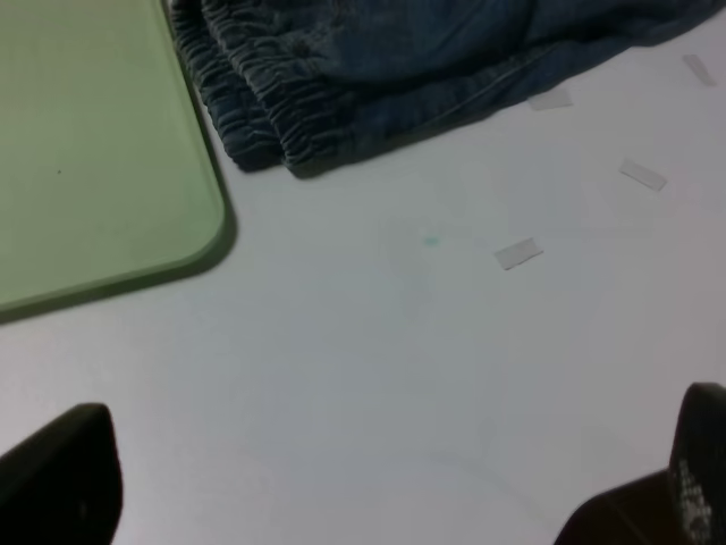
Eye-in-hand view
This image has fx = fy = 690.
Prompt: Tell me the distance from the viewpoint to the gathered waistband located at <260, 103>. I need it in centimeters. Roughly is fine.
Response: ~41 centimeters.

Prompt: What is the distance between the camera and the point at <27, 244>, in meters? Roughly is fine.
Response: ~0.38 meters.

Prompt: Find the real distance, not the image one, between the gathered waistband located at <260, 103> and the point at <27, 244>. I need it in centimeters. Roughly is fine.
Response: ~15 centimeters.

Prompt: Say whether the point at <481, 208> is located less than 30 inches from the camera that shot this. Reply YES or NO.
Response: YES.

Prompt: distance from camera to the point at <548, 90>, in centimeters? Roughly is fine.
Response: ~48 centimeters.

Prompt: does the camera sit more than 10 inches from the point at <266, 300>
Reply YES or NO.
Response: YES.

